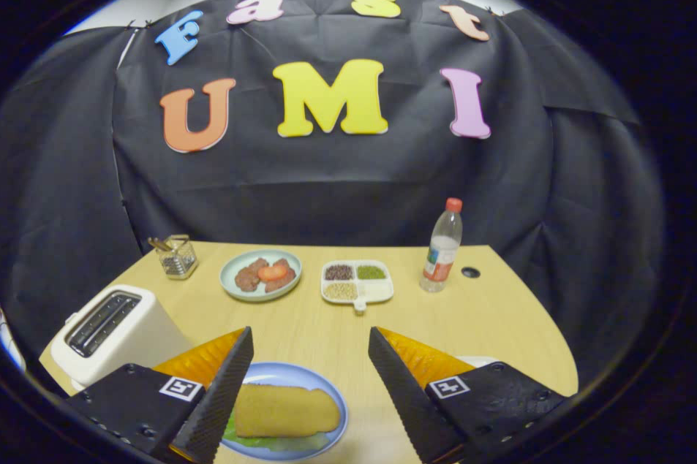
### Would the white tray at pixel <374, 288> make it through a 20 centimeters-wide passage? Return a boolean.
True

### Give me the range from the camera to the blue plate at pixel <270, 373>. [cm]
Close to 27.2 centimeters.

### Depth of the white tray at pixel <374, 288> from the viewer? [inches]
18.7 inches, roughly.

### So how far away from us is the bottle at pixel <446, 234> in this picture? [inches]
The depth is 16.3 inches.

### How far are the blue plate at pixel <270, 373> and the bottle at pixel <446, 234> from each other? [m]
Straight line: 0.416 meters.

